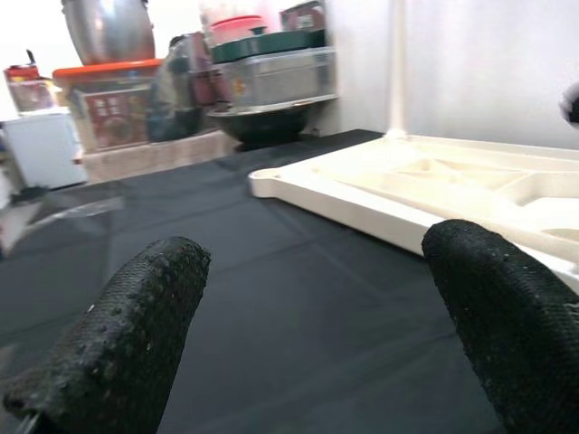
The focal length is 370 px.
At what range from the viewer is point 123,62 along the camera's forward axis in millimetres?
1230

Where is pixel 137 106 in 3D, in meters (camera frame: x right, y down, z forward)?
(-0.542, -0.362, 1.280)

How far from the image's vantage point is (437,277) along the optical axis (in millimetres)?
98

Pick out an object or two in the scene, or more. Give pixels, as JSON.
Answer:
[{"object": "white table", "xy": [425, 190]}]

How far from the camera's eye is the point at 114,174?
1282 millimetres

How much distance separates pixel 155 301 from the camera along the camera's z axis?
0.071m

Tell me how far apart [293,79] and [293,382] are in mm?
964

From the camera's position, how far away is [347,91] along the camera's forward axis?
42.87 inches

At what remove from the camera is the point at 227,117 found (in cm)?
109.1

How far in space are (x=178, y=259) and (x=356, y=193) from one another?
418 millimetres

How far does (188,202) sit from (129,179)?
0.279m

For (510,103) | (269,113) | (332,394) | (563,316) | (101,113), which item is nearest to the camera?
(563,316)

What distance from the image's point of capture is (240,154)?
911 mm

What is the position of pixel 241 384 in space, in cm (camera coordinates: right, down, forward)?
(-3.7, 12.1, 25.6)

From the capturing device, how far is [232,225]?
1.732 feet

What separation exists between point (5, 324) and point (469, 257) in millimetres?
441

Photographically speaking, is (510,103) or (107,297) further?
(510,103)

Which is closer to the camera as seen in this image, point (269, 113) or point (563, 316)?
point (563, 316)
